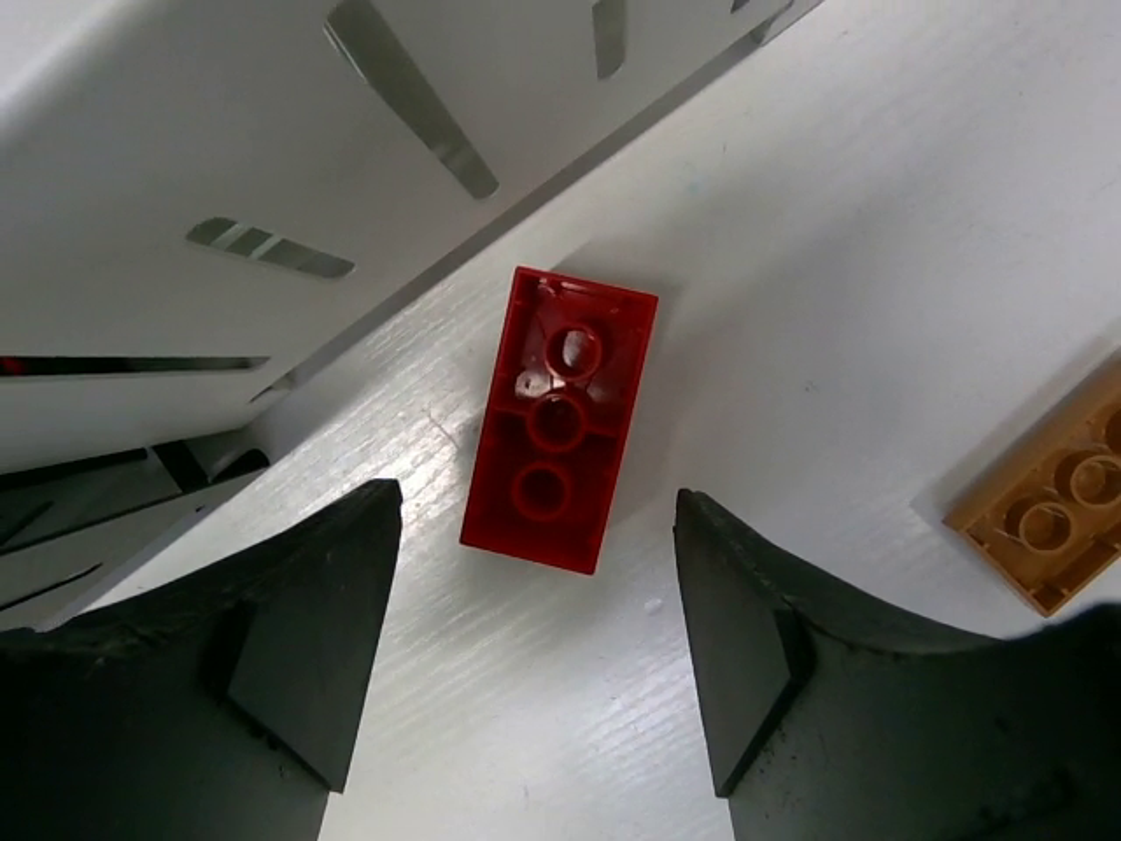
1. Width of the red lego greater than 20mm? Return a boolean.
true
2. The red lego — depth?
152mm
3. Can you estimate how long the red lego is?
63mm
